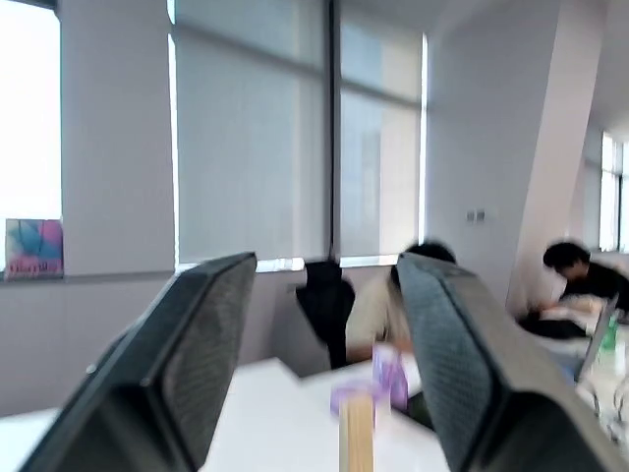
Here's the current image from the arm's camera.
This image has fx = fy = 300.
From the camera's viewpoint, the farther of the spot at (469,297) and the spot at (403,272) is the spot at (403,272).
The depth at the spot at (433,393) is 7 centimeters.
Of the spot at (534,425) and the spot at (233,273), the more distant from the viewpoint is the spot at (233,273).
Seen from the camera, the spot at (205,361) lies at a depth of 6 centimeters.
Measured in 3D, the distance from the spot at (433,393) to the spot at (233,273) is 6 centimeters.
The depth at the spot at (444,442) is 7 centimeters.
